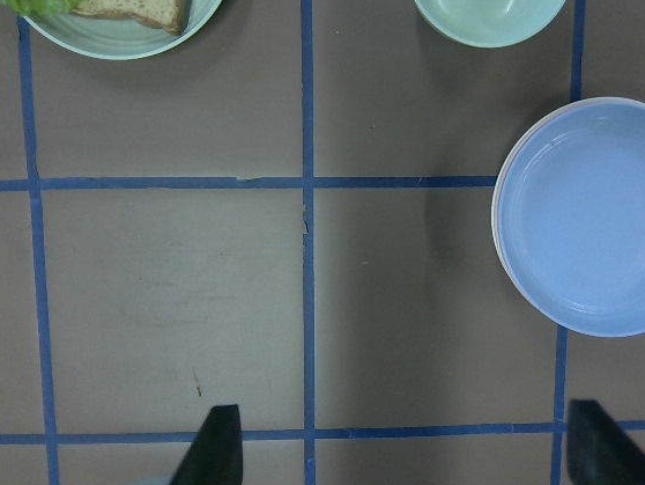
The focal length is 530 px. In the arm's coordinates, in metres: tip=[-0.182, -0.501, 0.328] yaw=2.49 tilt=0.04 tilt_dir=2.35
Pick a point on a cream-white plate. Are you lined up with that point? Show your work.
Cream-white plate: at (108, 39)
Where the gripper would land: (358, 243)
Error right in the picture: about -0.210 m
Error up in the picture: about 0.180 m
Picture right, in the arm's axes = (cos(yaw), sin(yaw)) = (cos(2.49), sin(2.49)) = (-0.795, 0.606)
Picture up, in the arm's axes = (-sin(yaw), cos(yaw)) = (-0.606, -0.795)
Move = error right * picture right + error up * picture up = -0.210 * (-0.795, 0.606) + 0.180 * (-0.606, -0.795) = (0.058, -0.270) m
New position = tip + move = (-0.182, -0.501) + (0.058, -0.270) = (-0.124, -0.771) m
Distance to move = sqrt(0.058^2 + (-0.270)^2) = 0.276 m
Lined up (within 0.02 m)? 0.276 >= 0.02, so no
